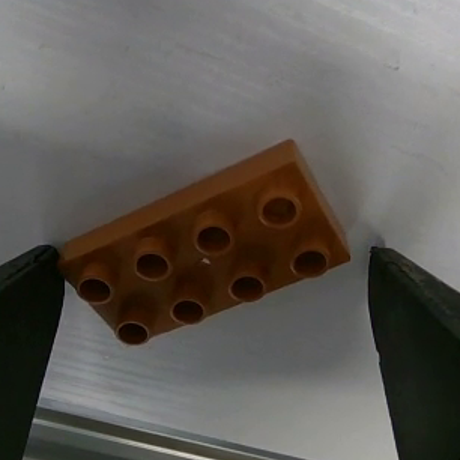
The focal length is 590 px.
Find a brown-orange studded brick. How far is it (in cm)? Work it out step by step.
Location: (253, 229)
Edge pixels: (93, 305), (323, 198)
Apparent span = √((323 − 93)² + (305 − 198)²) = 254 px
Actual span ≈ 6.1 cm
Depth = focal length × actual span ÷ apparent span = 590 × 6.1 ÷ 254 = 14.2 cm
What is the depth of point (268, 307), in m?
0.159
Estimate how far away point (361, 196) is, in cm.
13.9
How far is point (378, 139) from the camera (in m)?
0.131
